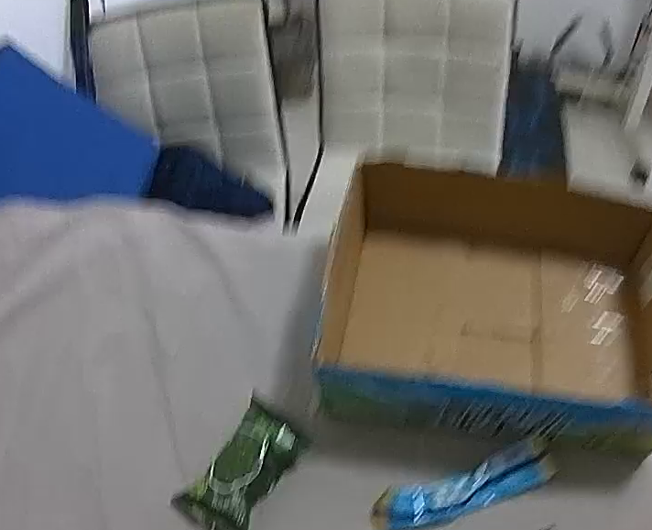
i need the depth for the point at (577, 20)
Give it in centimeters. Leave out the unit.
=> 176.0
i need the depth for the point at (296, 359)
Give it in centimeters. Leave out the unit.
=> 59.4
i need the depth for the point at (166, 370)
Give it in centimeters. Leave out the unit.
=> 59.1
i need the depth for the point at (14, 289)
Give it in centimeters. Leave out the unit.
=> 67.8
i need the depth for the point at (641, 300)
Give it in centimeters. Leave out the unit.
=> 60.2
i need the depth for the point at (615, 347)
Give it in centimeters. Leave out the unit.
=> 59.5
